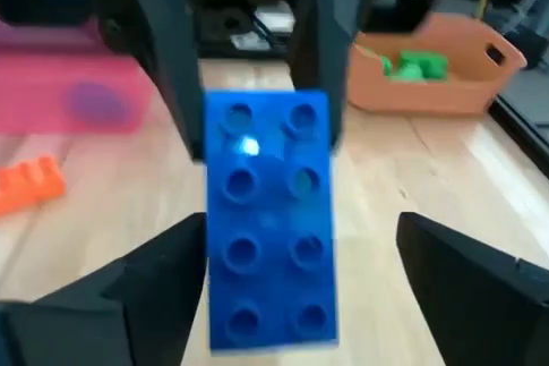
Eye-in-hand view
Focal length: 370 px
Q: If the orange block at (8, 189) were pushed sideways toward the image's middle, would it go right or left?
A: Right.
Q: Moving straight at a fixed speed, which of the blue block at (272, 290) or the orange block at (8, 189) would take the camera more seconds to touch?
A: The orange block.
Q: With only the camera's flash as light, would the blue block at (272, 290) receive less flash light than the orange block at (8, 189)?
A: No.
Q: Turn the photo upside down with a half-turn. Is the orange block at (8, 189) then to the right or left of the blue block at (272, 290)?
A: Right.
